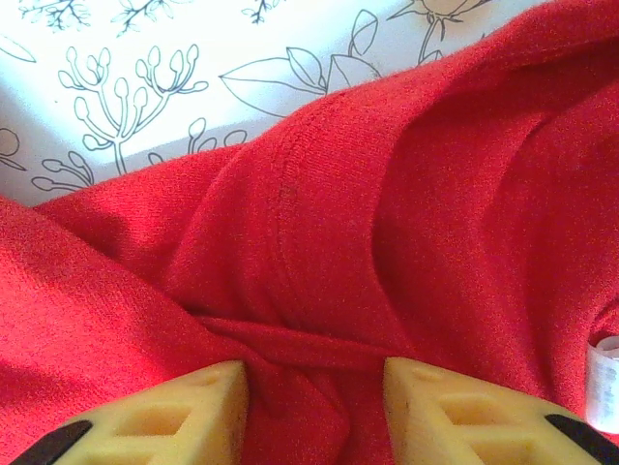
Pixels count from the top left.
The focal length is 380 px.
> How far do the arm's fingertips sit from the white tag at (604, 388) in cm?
roughly 6.7 cm
